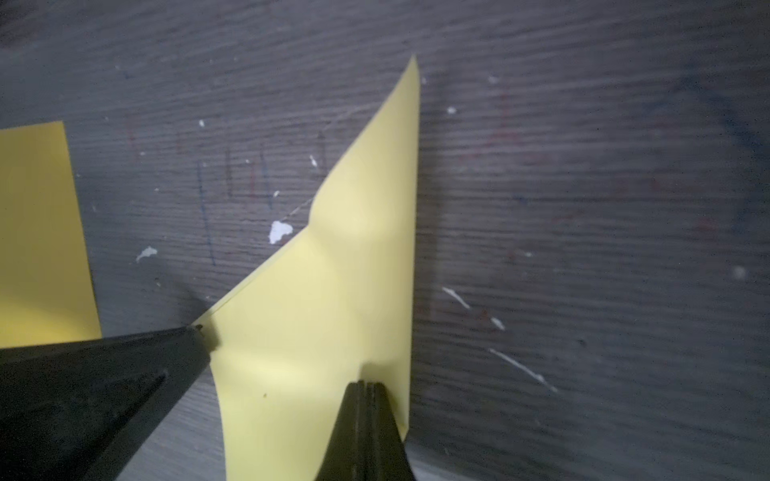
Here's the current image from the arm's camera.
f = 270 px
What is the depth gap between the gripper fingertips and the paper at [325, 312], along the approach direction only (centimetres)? 1.2 centimetres.
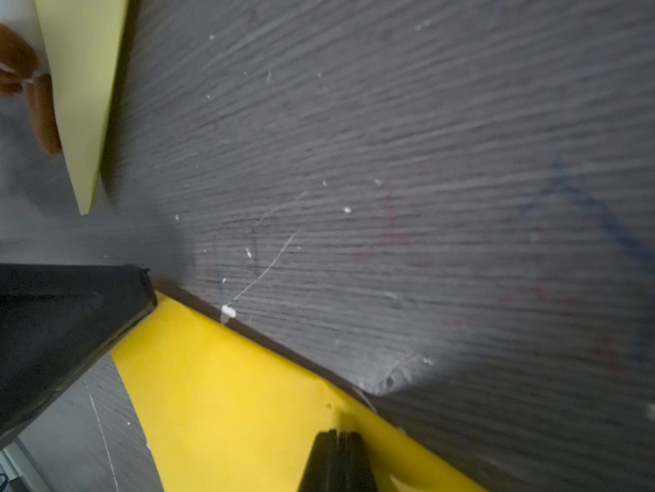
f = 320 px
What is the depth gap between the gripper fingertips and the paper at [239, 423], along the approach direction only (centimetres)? 2.1 centimetres.
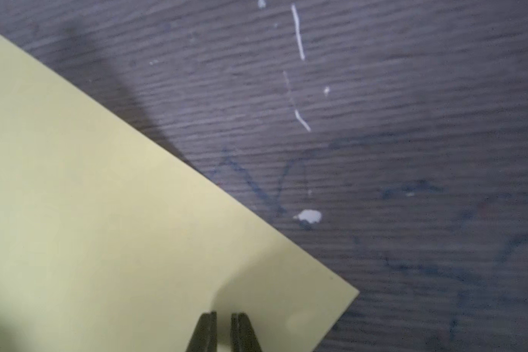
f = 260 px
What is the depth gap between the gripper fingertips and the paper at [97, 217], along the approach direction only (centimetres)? 2.1 centimetres.
